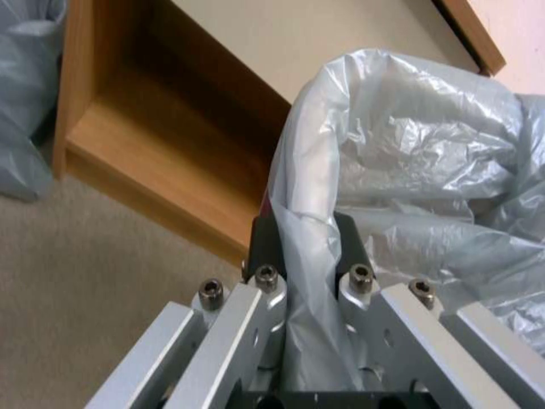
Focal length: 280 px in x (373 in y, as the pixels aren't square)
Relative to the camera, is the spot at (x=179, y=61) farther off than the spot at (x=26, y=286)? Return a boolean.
True
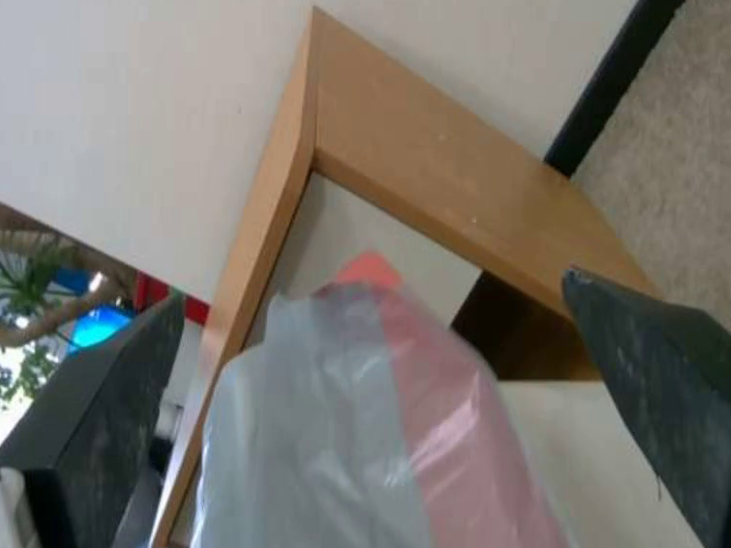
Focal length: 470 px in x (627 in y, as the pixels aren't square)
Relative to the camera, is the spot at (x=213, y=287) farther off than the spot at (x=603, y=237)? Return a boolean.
True
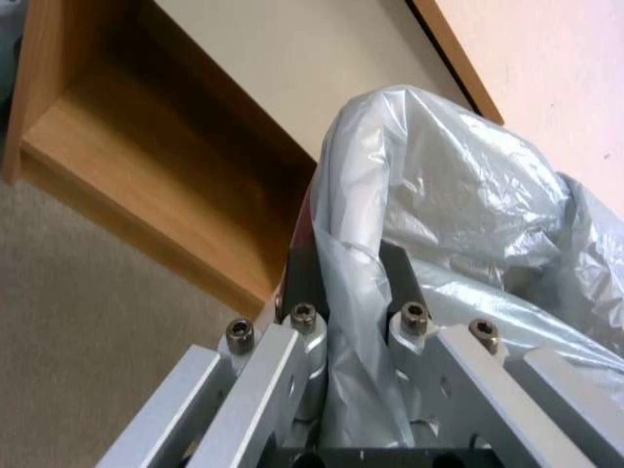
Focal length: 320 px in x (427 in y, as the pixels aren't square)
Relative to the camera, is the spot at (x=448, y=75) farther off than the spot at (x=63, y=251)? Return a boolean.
False
